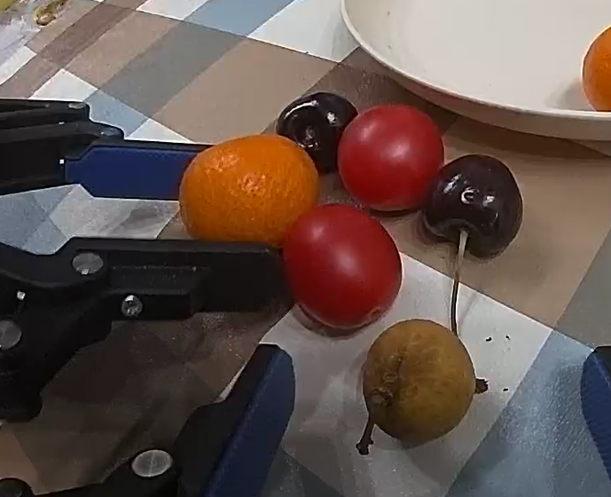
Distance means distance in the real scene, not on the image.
Prompt: What is the direct line distance between the spot at pixel (36,195) and the spot at pixel (152,74)?
Response: About 86 mm.

Prompt: Say the depth of the spot at pixel (232,358).
Response: About 154 mm.

Prompt: How far off is the spot at pixel (259,242) from whoever took this picture?
Response: About 135 mm.

Prompt: Is the spot at pixel (217,420) less than 220 mm away from where the picture was taken? Reply YES or NO.
Response: YES.

Prompt: Depth-wise, the spot at pixel (57,125) or the spot at pixel (152,74): which comes first?
Response: The spot at pixel (57,125).

Prompt: What distance separates the spot at pixel (36,195) from the camera?
Response: About 240 mm.

Prompt: Along the viewing direction, how far away is the spot at pixel (552,162)?
Response: About 157 mm.

